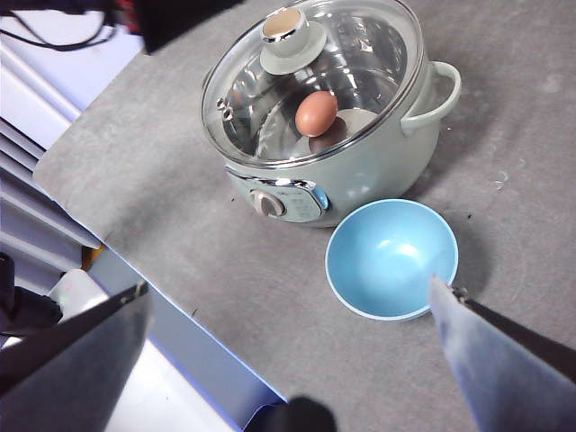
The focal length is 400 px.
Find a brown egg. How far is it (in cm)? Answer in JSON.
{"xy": [317, 112], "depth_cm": 45.4}
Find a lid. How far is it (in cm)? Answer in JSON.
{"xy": [366, 63], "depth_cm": 46.5}
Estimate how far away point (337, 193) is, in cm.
39.1
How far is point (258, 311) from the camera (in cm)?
45.5
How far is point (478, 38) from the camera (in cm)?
53.2
